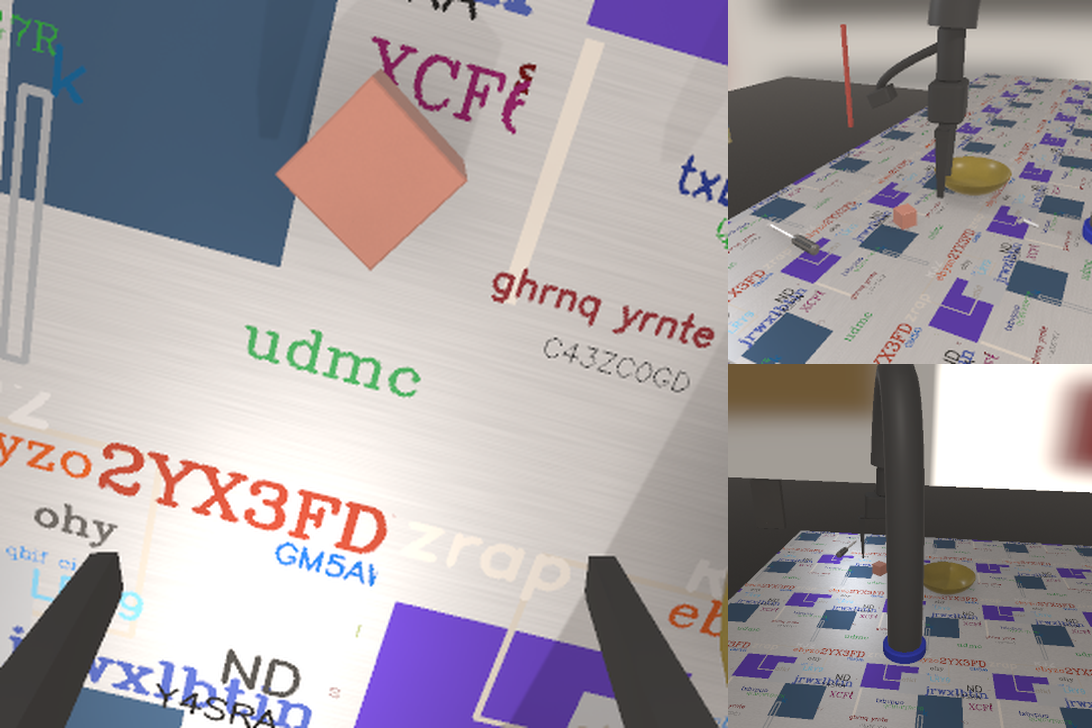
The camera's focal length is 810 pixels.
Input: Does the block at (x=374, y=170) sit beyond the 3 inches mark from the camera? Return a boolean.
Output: true
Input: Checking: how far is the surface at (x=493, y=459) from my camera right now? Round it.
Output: 10 inches
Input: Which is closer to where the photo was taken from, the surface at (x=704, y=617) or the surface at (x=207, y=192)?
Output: the surface at (x=207, y=192)
